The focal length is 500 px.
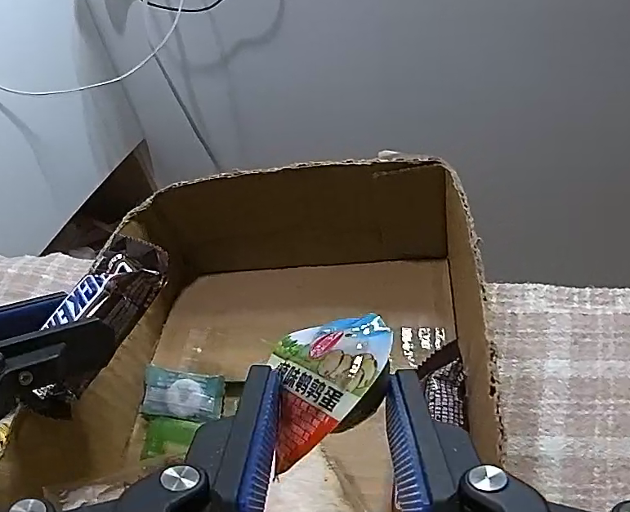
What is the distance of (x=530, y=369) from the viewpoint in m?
0.201

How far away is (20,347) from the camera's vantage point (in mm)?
140

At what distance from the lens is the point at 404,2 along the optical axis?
1.653 ft

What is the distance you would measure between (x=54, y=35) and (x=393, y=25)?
454mm

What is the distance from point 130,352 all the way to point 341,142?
490 millimetres

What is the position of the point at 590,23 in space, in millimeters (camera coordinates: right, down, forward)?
(295, -251, 441)

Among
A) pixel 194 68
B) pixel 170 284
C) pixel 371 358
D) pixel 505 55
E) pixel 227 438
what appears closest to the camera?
pixel 227 438

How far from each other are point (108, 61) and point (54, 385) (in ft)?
2.201

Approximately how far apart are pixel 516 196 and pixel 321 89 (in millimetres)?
290

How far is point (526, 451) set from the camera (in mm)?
175

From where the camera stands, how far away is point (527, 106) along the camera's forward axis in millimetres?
537

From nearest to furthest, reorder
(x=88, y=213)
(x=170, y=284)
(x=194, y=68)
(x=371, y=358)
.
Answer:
(x=371, y=358) → (x=170, y=284) → (x=194, y=68) → (x=88, y=213)

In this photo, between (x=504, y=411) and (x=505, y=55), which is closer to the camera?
(x=504, y=411)

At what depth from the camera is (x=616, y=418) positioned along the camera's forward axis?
172 mm

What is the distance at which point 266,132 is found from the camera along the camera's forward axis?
2.281 ft

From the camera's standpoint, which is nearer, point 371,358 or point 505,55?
point 371,358

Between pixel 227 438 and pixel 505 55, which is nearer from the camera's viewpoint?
pixel 227 438

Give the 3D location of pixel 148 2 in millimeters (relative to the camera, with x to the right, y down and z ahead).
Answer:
(-213, -320, 557)

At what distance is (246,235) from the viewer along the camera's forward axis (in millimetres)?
267

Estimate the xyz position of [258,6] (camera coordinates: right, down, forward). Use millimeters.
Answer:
(-70, -305, 563)

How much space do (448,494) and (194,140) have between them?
742mm

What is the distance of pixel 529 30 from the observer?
47.5 centimetres

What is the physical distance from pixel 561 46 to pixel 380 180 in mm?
391
